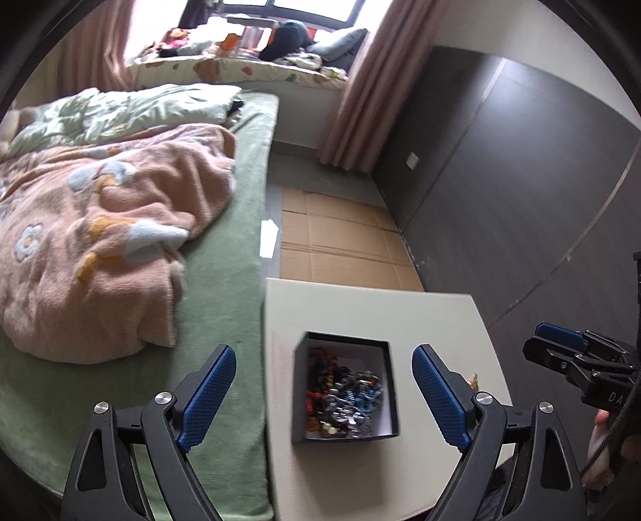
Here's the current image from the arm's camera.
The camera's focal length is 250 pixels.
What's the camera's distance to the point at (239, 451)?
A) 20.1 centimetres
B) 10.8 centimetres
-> A)
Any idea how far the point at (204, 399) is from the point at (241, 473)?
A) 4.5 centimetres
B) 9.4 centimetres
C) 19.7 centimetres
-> C)
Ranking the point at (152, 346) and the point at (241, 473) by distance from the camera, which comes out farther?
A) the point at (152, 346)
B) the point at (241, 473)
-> A)
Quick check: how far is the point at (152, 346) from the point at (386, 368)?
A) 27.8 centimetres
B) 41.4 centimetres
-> A)
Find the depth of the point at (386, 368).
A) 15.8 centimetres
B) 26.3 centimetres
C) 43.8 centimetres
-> B)
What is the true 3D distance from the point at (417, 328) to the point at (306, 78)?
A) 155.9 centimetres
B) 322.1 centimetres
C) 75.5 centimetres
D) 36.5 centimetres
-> A)
